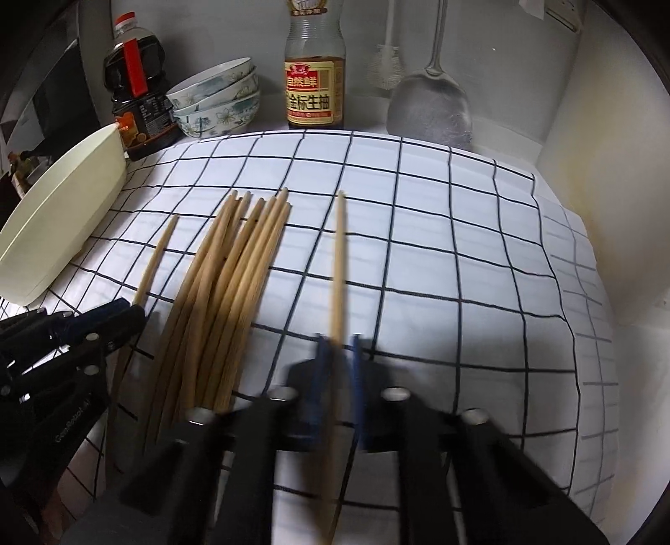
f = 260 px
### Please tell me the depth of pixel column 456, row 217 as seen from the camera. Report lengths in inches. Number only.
7.3

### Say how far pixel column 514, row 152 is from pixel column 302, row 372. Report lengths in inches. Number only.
15.8

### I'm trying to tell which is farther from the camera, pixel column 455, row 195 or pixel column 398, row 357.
pixel column 455, row 195

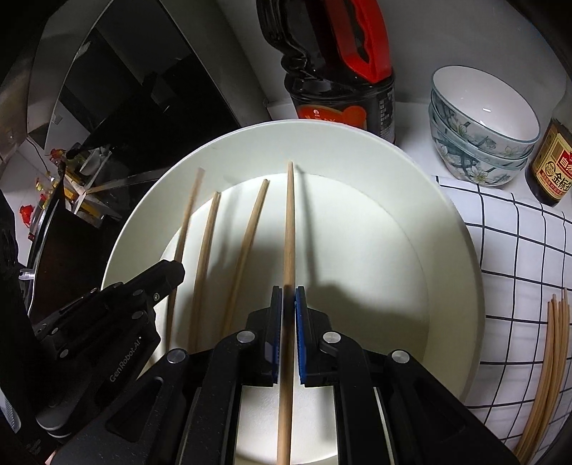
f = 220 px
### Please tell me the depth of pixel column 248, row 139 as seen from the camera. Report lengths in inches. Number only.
7.0

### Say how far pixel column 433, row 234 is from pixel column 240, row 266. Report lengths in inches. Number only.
5.8

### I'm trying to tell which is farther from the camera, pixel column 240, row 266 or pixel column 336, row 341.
pixel column 240, row 266

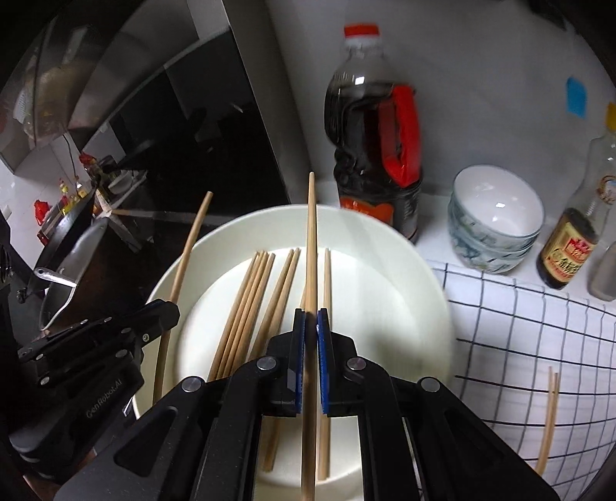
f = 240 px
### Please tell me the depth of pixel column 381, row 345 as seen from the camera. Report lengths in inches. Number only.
7.8

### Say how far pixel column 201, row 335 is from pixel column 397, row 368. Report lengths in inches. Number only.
8.2

